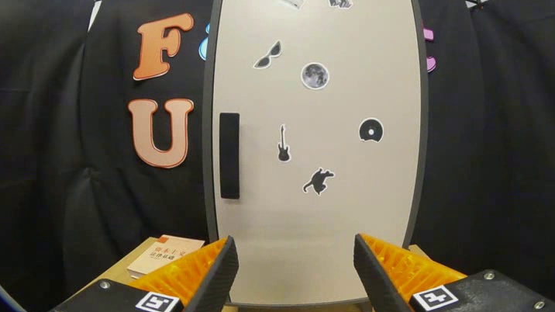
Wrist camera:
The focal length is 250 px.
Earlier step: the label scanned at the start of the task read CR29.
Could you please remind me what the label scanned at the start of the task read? The label scanned at the start of the task read CR29.
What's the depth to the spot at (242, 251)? Roughly 400 mm from the viewpoint.
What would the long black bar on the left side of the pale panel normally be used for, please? Pulling it open, as a handle
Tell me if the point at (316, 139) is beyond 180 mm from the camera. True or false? True.
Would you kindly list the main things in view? There is a pale panel with stickers and a black handle, orange letters on black cloth, a small booklet, and two gripper fingers with orange pads.
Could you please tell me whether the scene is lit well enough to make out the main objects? Yes, it's lit well enough
